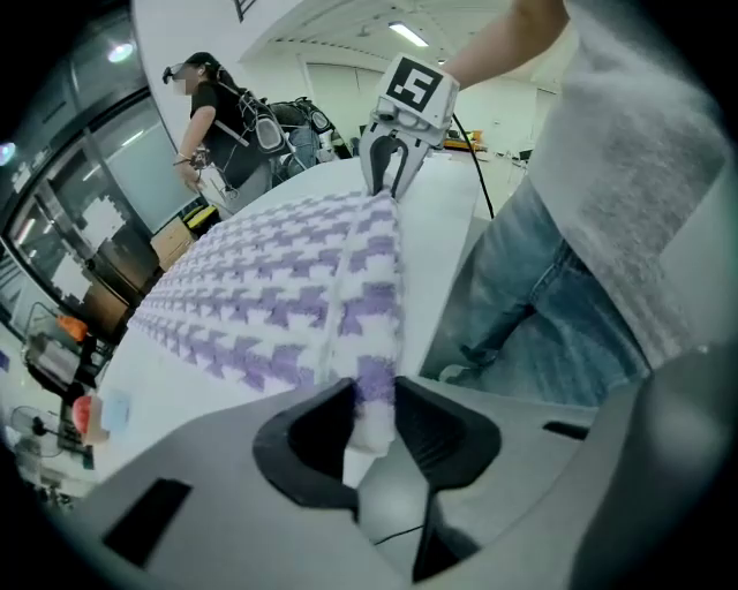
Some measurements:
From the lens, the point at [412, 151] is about 19.2 centimetres away.
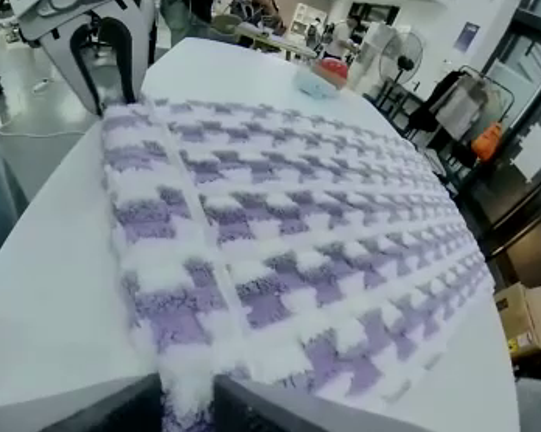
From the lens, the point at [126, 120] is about 19.4 centimetres away.
